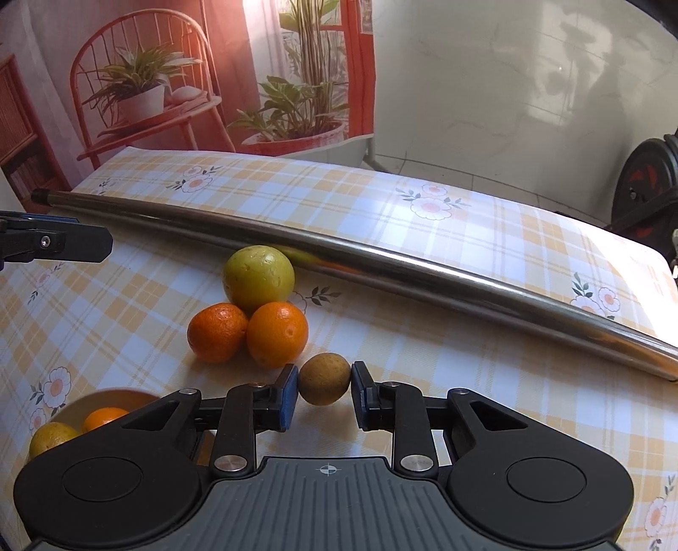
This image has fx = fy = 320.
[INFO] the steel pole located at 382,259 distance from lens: 8 inches
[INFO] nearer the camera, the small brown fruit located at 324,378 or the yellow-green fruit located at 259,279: the small brown fruit
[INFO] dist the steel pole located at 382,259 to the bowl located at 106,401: 8 inches
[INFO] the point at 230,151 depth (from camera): 34 inches
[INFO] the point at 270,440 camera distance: 6 inches
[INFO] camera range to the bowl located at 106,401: 6 inches
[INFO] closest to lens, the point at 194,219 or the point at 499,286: the point at 499,286
